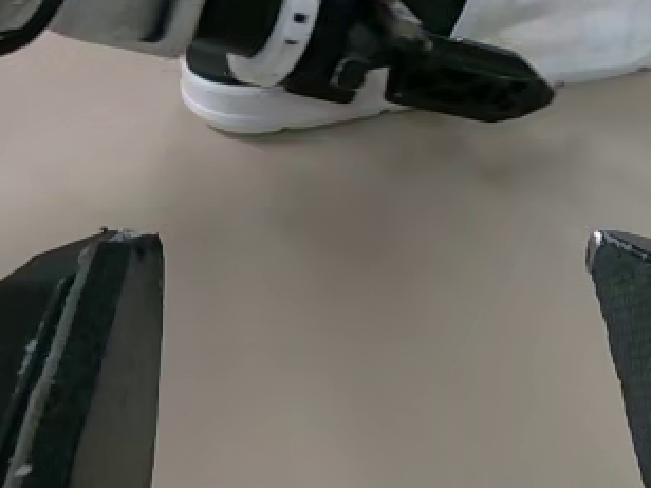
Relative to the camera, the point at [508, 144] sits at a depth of 35 cm.
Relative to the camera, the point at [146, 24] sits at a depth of 28 cm.
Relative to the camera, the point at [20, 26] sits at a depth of 26 cm.
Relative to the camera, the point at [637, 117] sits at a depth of 37 cm.
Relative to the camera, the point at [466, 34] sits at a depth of 36 cm.
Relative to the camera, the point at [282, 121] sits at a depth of 36 cm.
